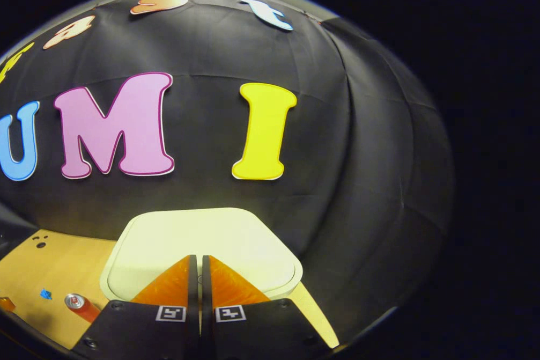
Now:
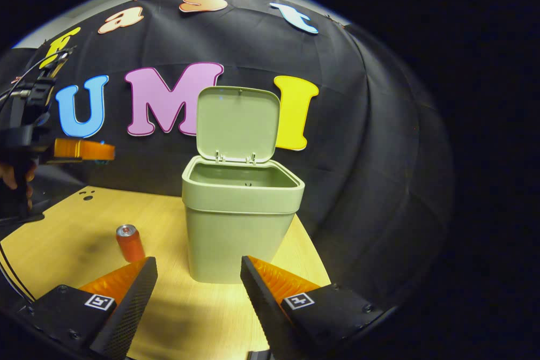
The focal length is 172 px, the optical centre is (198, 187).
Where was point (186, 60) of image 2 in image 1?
[125, 72]
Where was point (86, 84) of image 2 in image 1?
[19, 113]
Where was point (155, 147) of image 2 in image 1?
[97, 191]
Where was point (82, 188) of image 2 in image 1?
[35, 232]
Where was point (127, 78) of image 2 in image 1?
[56, 103]
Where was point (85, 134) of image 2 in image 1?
[22, 177]
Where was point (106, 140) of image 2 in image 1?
[45, 183]
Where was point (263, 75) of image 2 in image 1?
[226, 84]
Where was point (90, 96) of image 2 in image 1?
[22, 128]
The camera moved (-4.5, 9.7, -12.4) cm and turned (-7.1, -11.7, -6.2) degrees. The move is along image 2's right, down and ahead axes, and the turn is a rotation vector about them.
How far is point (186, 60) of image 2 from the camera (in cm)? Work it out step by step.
Same point in image 1: (125, 72)
Lens distortion: too large to triangulate
Estimated depth ~ 41.8 cm
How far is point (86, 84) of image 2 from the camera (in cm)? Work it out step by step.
Same point in image 1: (19, 113)
Lens distortion: too large to triangulate
Estimated depth ~ 46.5 cm
